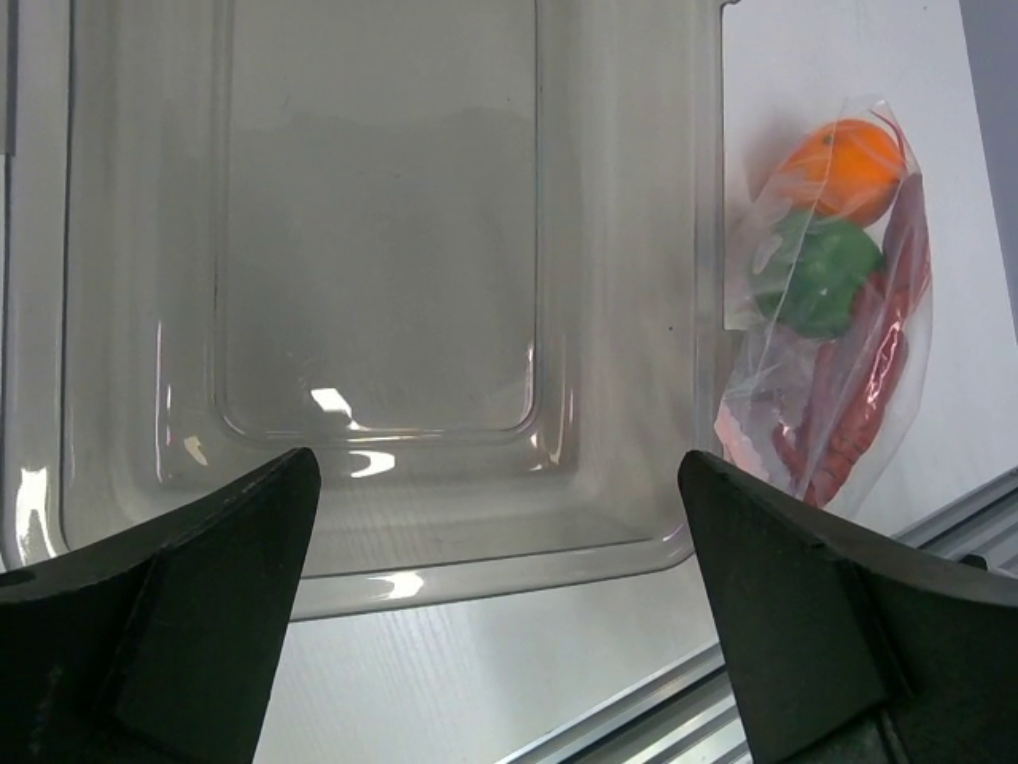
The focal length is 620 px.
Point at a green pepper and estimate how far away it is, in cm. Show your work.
Pixel: (815, 271)
Edges: (785, 323), (840, 219)
Apparent size = √((840 - 785)² + (323 - 219)²) = 118 px
True size ≈ 7.2 cm
Depth = focal length × true size / apparent size = 620 × 7.2 / 118 = 37.8 cm
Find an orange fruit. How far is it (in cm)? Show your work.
Pixel: (847, 171)
Edges: (797, 149), (898, 182)
Apparent size = √((898 - 797)² + (182 - 149)²) = 106 px
True size ≈ 6.8 cm
Depth = focal length × true size / apparent size = 620 × 6.8 / 106 = 39.8 cm
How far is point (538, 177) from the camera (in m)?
0.39
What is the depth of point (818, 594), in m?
0.09
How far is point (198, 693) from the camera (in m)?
0.09
